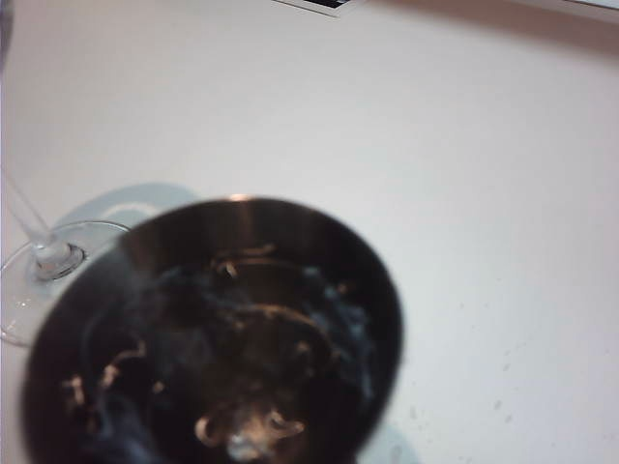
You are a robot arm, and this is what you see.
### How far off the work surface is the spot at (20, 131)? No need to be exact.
It's 0 inches up.

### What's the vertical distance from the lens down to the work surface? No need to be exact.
It's 7 inches up.

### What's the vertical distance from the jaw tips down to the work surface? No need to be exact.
The tips are 3 inches up.

